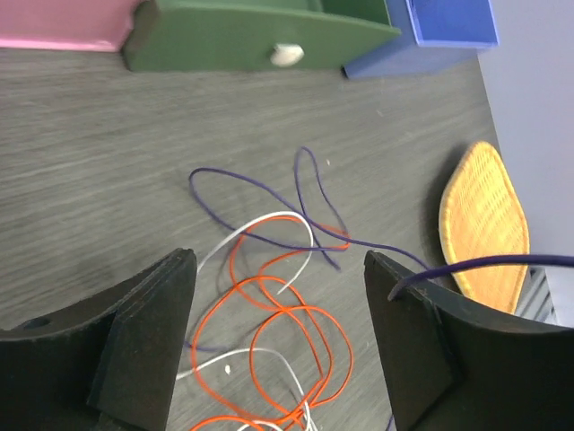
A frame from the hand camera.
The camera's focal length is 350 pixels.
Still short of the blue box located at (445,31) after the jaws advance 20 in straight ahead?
No
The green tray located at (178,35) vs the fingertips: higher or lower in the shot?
Higher
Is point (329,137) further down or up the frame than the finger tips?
Up
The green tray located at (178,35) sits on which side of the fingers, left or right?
left
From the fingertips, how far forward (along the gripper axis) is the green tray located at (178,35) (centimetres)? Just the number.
9.8
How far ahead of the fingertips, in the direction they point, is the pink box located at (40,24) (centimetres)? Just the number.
8.5
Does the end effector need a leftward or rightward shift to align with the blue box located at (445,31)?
right
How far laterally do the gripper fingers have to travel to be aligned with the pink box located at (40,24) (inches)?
left by 4.2
